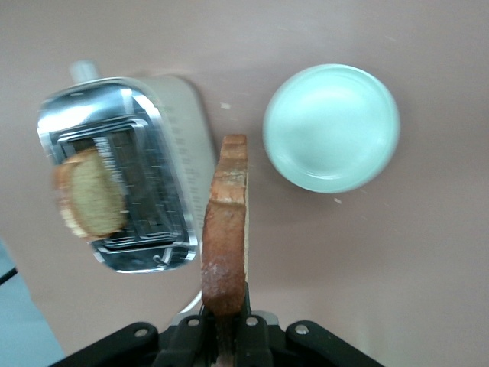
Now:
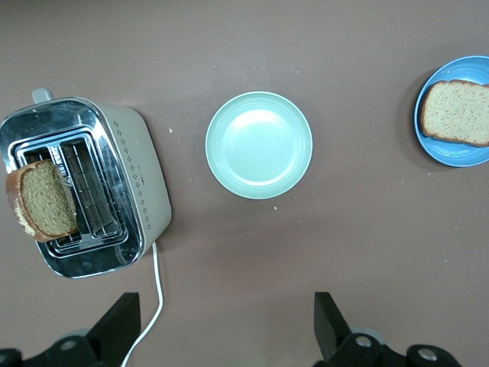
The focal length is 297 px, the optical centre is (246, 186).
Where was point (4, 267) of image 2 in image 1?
[57, 234]
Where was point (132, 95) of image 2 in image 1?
[183, 62]
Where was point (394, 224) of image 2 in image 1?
[478, 230]
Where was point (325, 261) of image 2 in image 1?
[386, 261]
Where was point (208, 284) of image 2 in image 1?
[255, 270]
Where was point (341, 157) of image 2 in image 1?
[428, 150]
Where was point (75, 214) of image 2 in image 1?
[123, 211]
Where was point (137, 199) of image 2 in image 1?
[190, 198]
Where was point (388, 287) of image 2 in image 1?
[455, 295]
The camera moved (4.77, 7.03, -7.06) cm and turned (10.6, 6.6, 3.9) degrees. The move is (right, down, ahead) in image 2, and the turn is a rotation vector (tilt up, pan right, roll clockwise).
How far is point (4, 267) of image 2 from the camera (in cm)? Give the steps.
Same point in image 1: (57, 234)
Lens distortion: small
With the camera's turn undone = (57, 234) rotated by (-10.6, -6.6, -3.9) degrees = (-2, 316)
Parallax in y = 316 - 267 = 49 px
Pixels from centre = 316 - 186 = 130 px
Depth = (focal length · move down - pixels from centre · move ahead) / parallax = (297 · 7.03 - 130 · (-7.06)) / 49 = (2087.91 - (-917.8)) / 49 = 3005.71 / 49 = 61.3 cm
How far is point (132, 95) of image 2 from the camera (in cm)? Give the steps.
Same point in image 1: (183, 62)
Lens distortion: small
With the camera's turn undone = (183, 62) rotated by (-10.6, -6.6, -3.9) degrees = (144, 125)
Parallax in y = 125 - 95 = 30 px
Pixels from centre = 125 - 186 = -61 px
Depth = (focal length · move down - pixels from centre · move ahead) / parallax = (297 · 7.03 - (-61) · (-7.06)) / 30 = (2087.91 - 430.66) / 30 = 1657.25 / 30 = 55.2 cm
